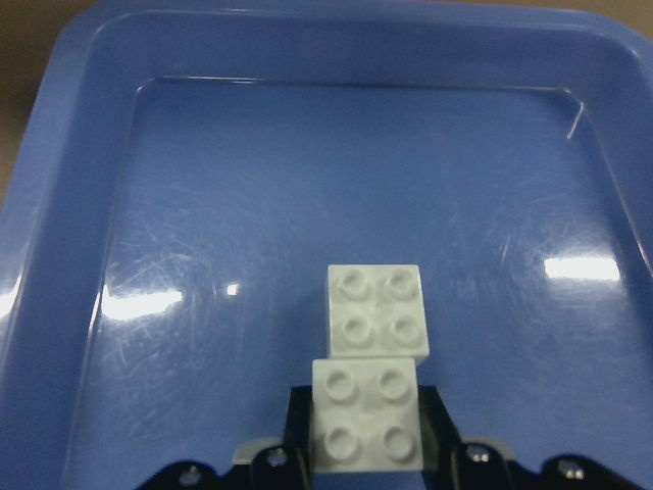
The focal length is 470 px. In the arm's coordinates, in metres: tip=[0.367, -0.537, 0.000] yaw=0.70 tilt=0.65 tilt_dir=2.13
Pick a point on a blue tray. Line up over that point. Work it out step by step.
Blue tray: at (254, 203)
Going straight down, the gripper lands at: (363, 415)
Gap right in the picture: about -0.042 m
Gap up in the picture: about 0.084 m
Picture right, in the arm's axes = (cos(yaw), sin(yaw)) = (cos(0.70), sin(0.70)) = (0.765, 0.644)
Picture up, in the arm's axes = (-sin(yaw), cos(yaw)) = (-0.644, 0.765)
Move = gap right * picture right + gap up * picture up = -0.042 * (0.765, 0.644) + 0.084 * (-0.644, 0.765) = (-0.086, 0.037) m
Goal = tip + move = (0.367, -0.537) + (-0.086, 0.037) = (0.281, -0.500) m
Distance to move = sqrt((-0.086)^2 + 0.037^2) = 0.094 m
Already lined up (within 0.02 m)? 0.094 >= 0.02, so no
